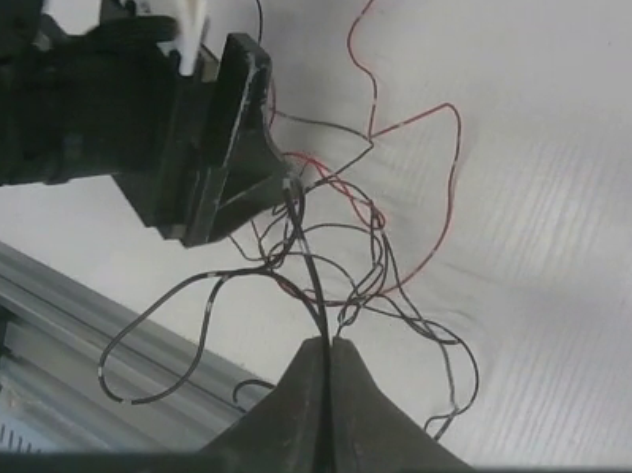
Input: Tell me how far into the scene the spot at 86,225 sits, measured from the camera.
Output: Roughly 44.9 cm.
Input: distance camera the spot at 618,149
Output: Roughly 29.6 cm.
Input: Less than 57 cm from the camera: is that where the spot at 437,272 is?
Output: Yes.
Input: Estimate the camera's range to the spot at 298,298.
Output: Roughly 36.8 cm.
